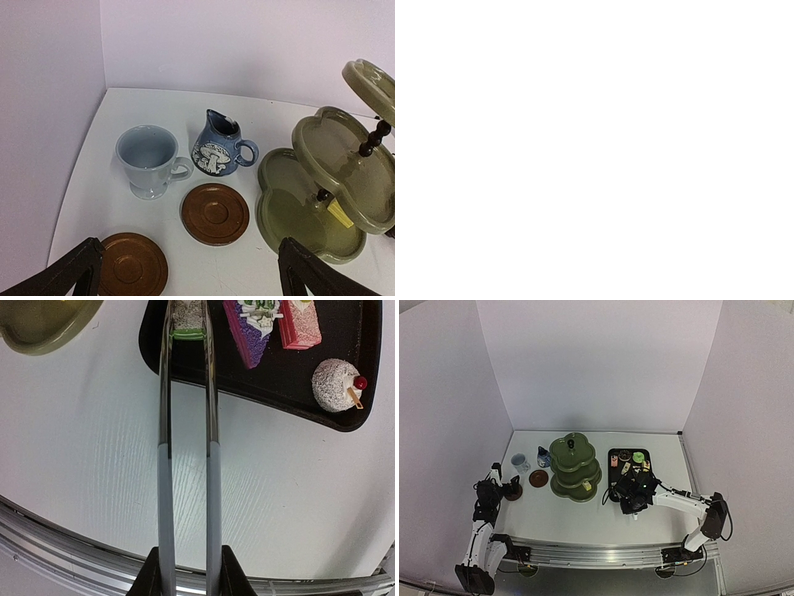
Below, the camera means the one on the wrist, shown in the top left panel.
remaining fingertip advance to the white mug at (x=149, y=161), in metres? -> The white mug at (x=149, y=161) is 0.236 m ahead.
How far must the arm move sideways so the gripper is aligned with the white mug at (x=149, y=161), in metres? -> From here, 0.070 m left.
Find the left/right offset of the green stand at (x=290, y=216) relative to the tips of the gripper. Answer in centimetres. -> Just about 17.5 cm right.
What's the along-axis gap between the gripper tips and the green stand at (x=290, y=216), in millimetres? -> Roughly 185 mm ahead of the tips.
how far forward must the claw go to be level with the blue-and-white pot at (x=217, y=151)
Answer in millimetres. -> That'd be 254 mm.
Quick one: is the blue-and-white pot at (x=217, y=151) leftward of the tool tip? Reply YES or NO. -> NO.
